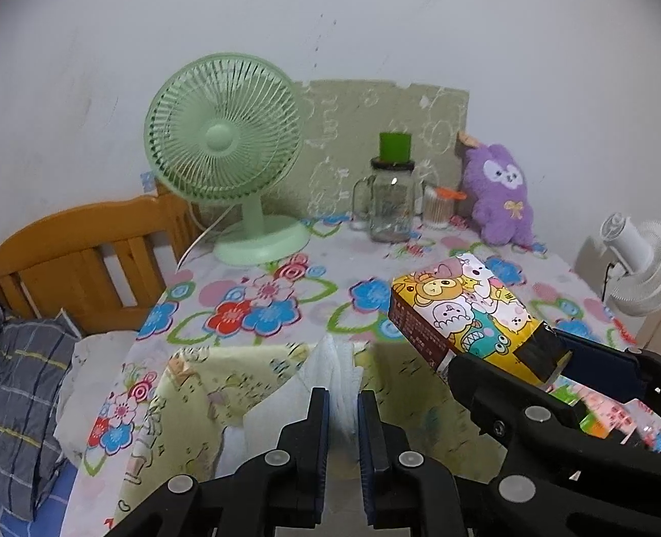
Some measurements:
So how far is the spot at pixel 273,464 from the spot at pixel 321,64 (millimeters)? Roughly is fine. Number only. 615
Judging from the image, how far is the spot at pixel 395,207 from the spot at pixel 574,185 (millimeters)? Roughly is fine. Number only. 551
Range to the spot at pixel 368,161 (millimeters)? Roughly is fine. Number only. 604
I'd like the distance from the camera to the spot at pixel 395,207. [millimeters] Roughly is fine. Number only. 500
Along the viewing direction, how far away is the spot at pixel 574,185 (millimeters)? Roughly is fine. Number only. 614
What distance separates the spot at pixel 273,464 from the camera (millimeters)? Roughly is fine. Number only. 69
